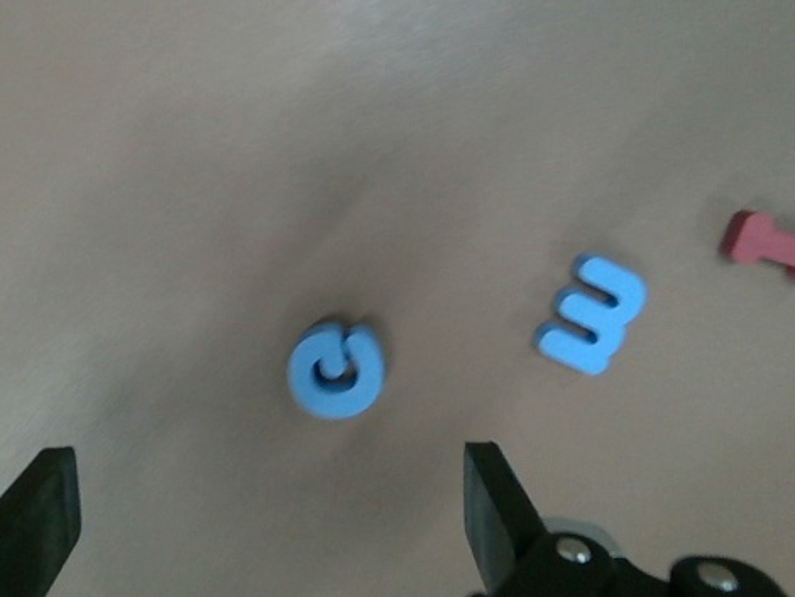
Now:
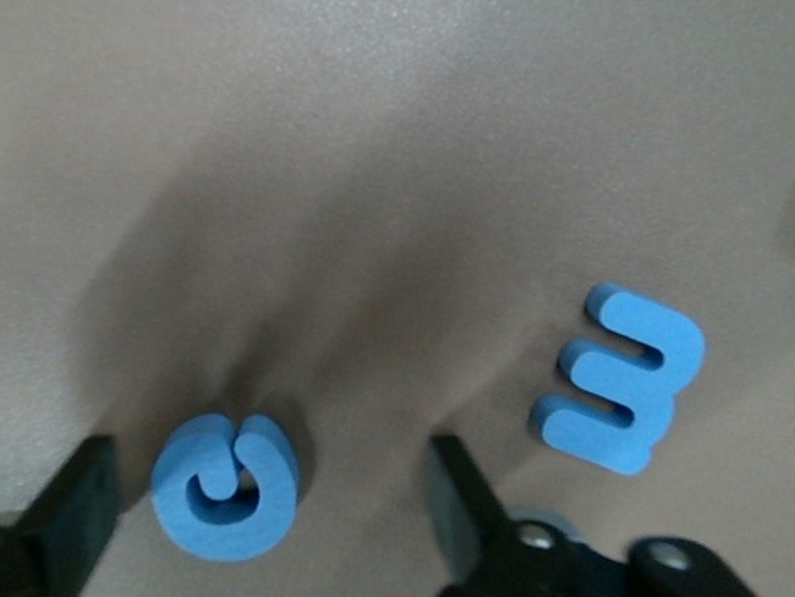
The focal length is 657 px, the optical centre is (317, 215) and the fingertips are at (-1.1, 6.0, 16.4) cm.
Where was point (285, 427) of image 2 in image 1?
[377, 333]
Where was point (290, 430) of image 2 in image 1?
[380, 335]
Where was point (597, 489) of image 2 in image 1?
[572, 387]
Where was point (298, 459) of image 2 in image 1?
[384, 354]
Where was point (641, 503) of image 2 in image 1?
[600, 397]
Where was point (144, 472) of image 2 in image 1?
[280, 357]
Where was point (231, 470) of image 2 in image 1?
[341, 359]
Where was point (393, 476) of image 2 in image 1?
[442, 371]
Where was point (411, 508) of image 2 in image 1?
[455, 393]
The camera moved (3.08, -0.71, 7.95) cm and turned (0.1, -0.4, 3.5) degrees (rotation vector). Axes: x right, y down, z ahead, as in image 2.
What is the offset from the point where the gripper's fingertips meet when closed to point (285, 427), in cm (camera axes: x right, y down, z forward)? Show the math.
In image 1: (377, 333)
Lens distortion: small
Corrected for the turn = (377, 333) rotated by (-0.1, 0.4, -3.5) degrees = (389, 330)
Disparity in x = 389 - 285 = 104 px
Pixels from centre = 389 - 317 = 72 px
Depth = (focal length * move right - pixels from centre * move ahead) / disparity = (657 * 3.08 - 72 * 7.95) / 104 = (2023.56 - 572.4) / 104 = 1451.16 / 104 = 14.0 cm
Right of the camera = (x - centre x) * depth / focal length = (285 - 317) * 14.0 / 657 = -0.7 cm
Down from the camera = (y - centre y) * depth / focal length = (427 - 215) * 14.0 / 657 = 4.5 cm
From the fingertips = (right, down, depth) - fingertips = (-0.7, 4.5, 14.0) - (-1.1, 6.0, 16.4) = (0.4, -1.5, -2.4) cm
Between the fingers? maybe
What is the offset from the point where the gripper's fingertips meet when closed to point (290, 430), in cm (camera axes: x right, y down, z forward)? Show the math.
In image 1: (380, 335)
Lens distortion: small
Corrected for the turn = (380, 335) rotated by (-0.1, 0.4, -3.5) degrees = (392, 332)
Disparity in x = 392 - 290 = 102 px
Pixels from centre = 392 - 317 = 75 px
Depth = (focal length * move right - pixels from centre * move ahead) / disparity = (657 * 3.08 - 75 * 7.95) / 102 = (2023.56 - 596.25) / 102 = 1427.31 / 102 = 14.0 cm
Right of the camera = (x - centre x) * depth / focal length = (290 - 317) * 14.0 / 657 = -0.6 cm
Down from the camera = (y - centre y) * depth / focal length = (430 - 215) * 14.0 / 657 = 4.6 cm
From the fingertips = (right, down, depth) - fingertips = (-0.6, 4.6, 14.0) - (-1.1, 6.0, 16.4) = (0.5, -1.4, -2.4) cm
Between the fingers? maybe
